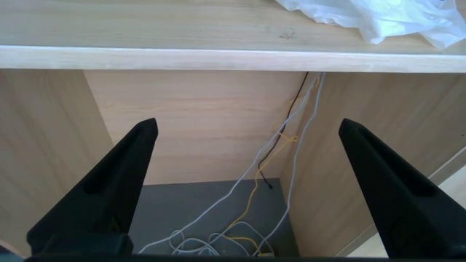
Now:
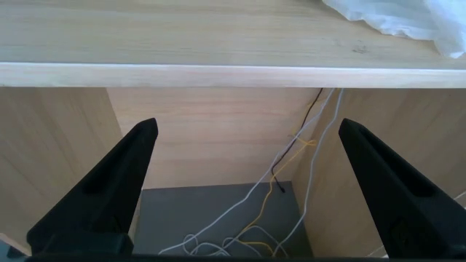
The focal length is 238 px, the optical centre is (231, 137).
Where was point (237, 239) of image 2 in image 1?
[223, 234]
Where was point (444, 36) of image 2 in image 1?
[365, 23]
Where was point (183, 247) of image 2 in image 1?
[169, 241]
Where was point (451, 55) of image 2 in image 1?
[371, 41]
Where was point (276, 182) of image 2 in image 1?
[263, 179]
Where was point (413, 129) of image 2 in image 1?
[381, 122]
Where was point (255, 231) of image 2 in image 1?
[242, 227]
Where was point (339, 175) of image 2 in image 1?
[320, 169]
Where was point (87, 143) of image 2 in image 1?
[67, 136]
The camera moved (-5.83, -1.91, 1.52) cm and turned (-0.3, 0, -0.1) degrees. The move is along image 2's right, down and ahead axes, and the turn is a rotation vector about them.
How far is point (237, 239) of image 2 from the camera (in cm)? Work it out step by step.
Same point in image 1: (223, 234)
Lens distortion: small
With the camera's turn undone = (223, 234) rotated by (0.3, 0, 0.1) degrees = (223, 233)
Disparity in x = 223 - 237 = -14 px
Pixels from centre = 223 - 231 = -8 px
Depth = (focal length × move right - pixels from centre × move ahead) / disparity = (238 × (-5.83) - (-8) × 1.52) / (-14) = (-1387.54 - (-12.16)) / (-14) = -1375.38 / (-14) = 98.2 cm
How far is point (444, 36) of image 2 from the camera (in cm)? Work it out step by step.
Same point in image 1: (365, 23)
Lens distortion: small
With the camera's turn undone = (365, 23) rotated by (0.3, 0, 0.1) degrees = (366, 22)
Disparity in x = 366 - 444 = -78 px
Pixels from centre = 366 - 231 = 135 px
Depth = (focal length × move right - pixels from centre × move ahead) / disparity = (238 × (-5.83) - 135 × 1.52) / (-78) = (-1387.54 - 205.2) / (-78) = -1592.74 / (-78) = 20.4 cm
